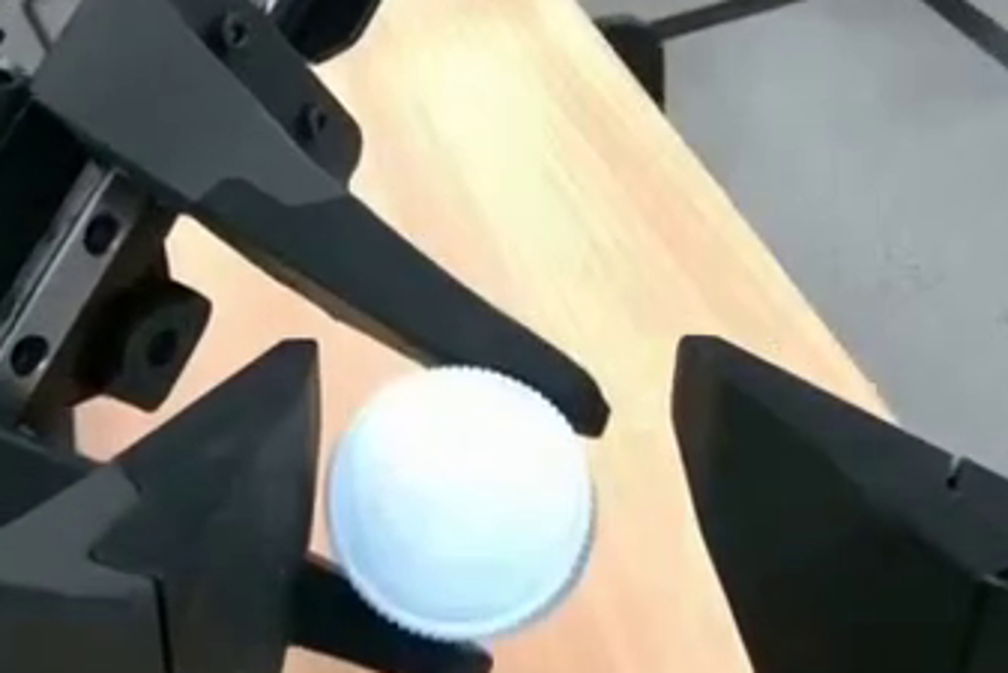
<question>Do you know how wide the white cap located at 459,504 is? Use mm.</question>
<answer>27</answer>
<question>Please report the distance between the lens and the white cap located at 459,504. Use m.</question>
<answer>0.096</answer>
